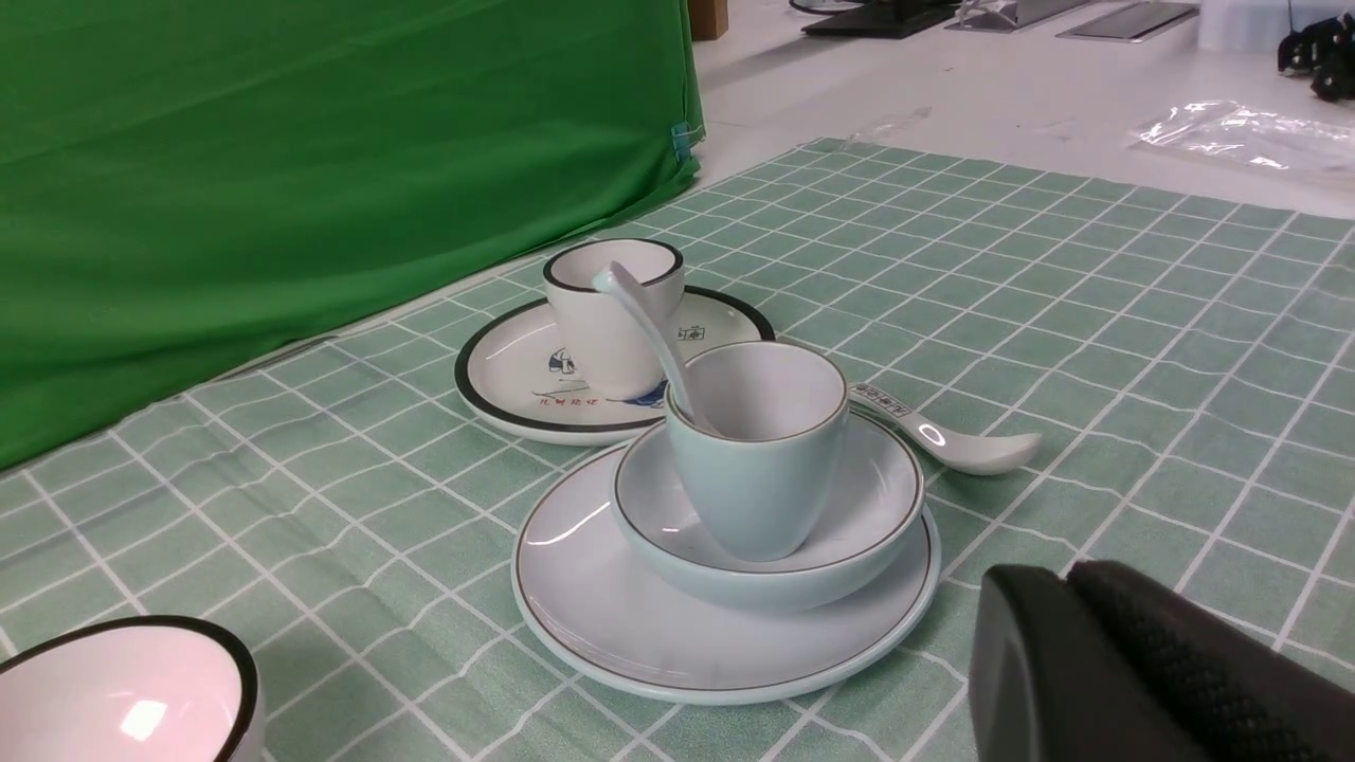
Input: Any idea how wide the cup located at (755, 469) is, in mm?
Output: About 68 mm across.
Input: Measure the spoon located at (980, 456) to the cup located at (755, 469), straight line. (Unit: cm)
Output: Just about 15.1 cm.
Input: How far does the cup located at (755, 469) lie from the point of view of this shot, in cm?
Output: I'd say 35.9 cm.
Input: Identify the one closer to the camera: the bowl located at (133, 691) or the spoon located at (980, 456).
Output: Closer: the bowl
